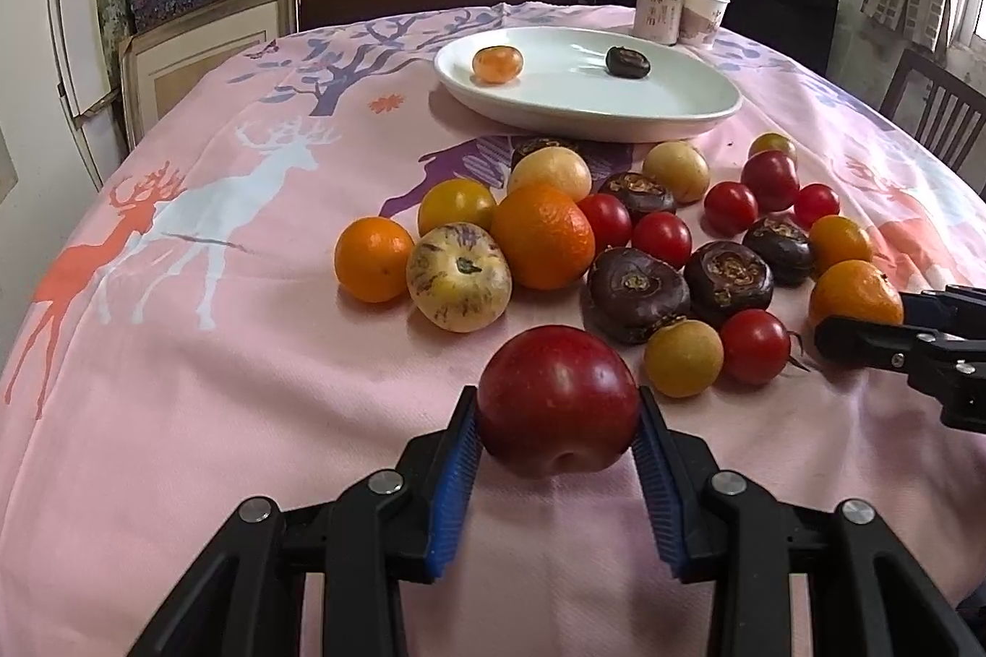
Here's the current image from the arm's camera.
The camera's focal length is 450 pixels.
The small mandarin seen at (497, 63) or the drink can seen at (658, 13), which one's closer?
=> The closer one is the small mandarin.
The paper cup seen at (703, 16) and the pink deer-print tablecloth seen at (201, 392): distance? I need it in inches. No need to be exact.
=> The distance is about 27 inches.
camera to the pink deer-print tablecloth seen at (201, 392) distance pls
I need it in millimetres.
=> 133 millimetres or so.
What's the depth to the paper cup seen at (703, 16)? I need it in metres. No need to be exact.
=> I'd say 0.52 metres.
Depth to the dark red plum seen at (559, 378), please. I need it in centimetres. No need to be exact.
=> I'd say 10 centimetres.
